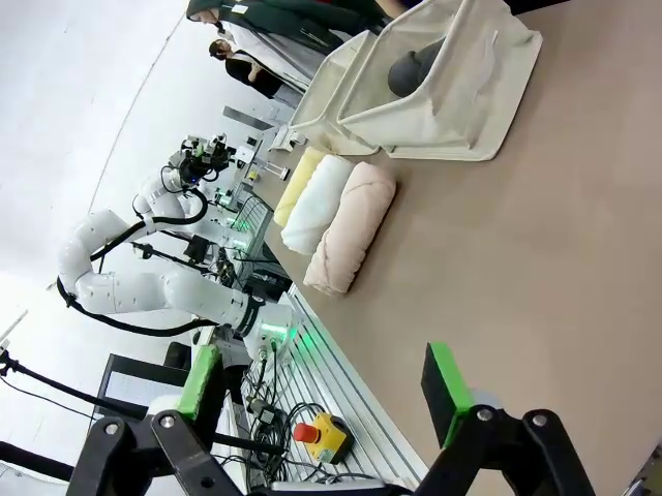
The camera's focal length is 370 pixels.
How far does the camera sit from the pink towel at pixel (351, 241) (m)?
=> About 0.565 m.
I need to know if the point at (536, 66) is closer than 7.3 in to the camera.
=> No.
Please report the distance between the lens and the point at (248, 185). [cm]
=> About 323.9 cm.
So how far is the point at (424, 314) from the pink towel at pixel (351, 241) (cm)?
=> About 18.4 cm.
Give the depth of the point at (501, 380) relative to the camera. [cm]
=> About 30.0 cm.
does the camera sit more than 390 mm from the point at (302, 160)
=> Yes.
